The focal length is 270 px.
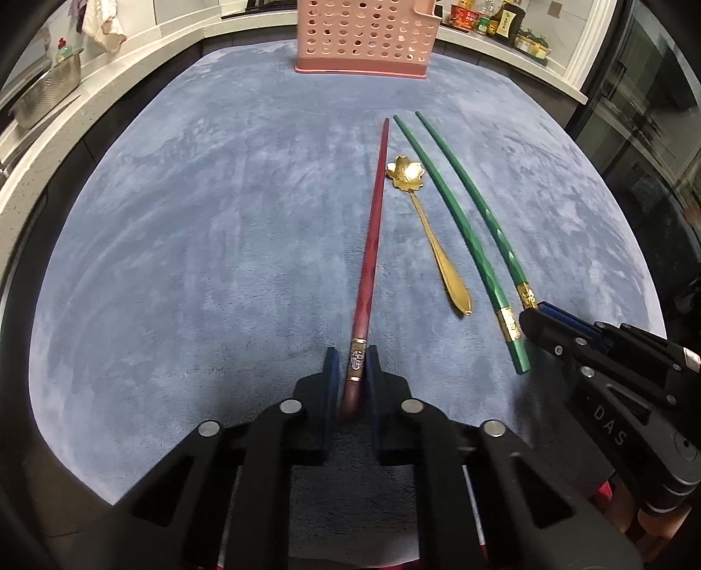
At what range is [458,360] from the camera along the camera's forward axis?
0.13 meters

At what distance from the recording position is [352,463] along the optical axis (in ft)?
0.34

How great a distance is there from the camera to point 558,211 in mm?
194

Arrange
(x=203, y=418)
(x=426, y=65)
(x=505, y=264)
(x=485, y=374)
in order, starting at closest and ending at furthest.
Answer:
(x=203, y=418) < (x=485, y=374) < (x=505, y=264) < (x=426, y=65)

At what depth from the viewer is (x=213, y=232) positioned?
14.8 centimetres

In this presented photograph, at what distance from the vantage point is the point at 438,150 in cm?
20.5

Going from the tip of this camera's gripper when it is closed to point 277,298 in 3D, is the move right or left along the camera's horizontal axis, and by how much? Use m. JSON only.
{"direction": "left", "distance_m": 0.037}

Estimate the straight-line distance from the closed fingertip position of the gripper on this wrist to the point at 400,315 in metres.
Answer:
0.03

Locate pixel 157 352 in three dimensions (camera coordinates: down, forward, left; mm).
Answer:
(36, 114, 104)

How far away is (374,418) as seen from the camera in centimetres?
7.7

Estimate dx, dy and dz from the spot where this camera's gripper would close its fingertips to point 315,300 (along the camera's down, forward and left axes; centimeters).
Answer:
(-2.7, 0.5, 1.8)

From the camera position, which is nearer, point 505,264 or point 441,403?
point 441,403

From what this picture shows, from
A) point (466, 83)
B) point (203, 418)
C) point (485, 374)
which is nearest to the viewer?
point (203, 418)

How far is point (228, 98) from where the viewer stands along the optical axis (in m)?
0.23

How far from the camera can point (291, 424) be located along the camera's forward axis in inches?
2.80

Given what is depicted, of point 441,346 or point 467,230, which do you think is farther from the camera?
point 467,230

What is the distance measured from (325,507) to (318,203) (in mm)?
169

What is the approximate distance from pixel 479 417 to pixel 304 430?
95 millimetres

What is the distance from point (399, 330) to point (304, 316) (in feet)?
0.16

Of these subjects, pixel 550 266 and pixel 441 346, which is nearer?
pixel 441 346

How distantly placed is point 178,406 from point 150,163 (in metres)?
0.21

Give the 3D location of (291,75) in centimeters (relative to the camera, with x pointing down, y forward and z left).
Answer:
(-26.6, 26.1, 7.6)

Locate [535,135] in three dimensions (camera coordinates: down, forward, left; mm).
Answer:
(-207, 266, -256)

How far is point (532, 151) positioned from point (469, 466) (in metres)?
0.33

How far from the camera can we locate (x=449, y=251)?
0.517 ft

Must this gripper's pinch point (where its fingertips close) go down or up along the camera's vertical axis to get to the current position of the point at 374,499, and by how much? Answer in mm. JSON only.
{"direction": "down", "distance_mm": 65}

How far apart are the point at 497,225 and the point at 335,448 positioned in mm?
175
